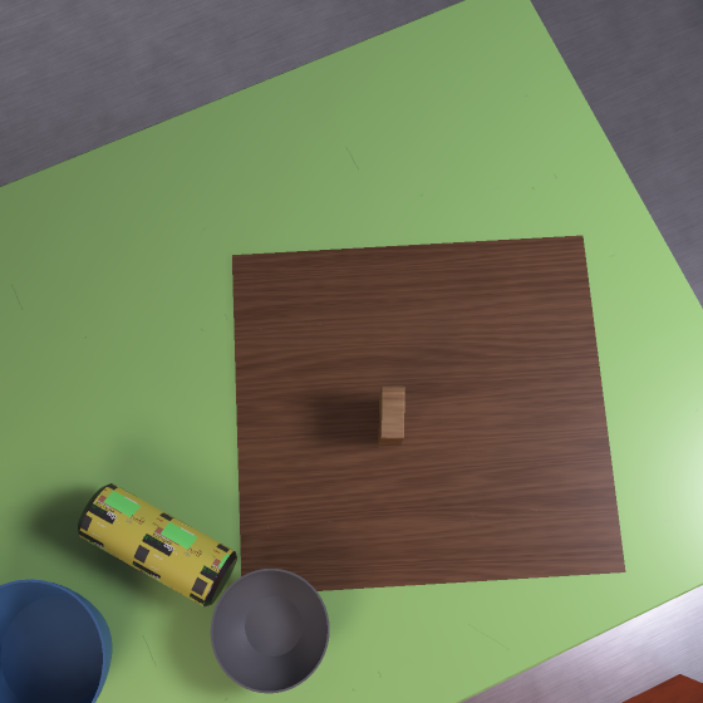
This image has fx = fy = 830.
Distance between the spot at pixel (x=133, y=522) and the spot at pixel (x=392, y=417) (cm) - 23.9 centimeters
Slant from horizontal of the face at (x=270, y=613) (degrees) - 0°
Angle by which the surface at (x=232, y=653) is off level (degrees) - 52°
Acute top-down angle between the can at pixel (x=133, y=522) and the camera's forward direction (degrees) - 62°
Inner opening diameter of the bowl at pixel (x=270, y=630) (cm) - 9.7 centimeters
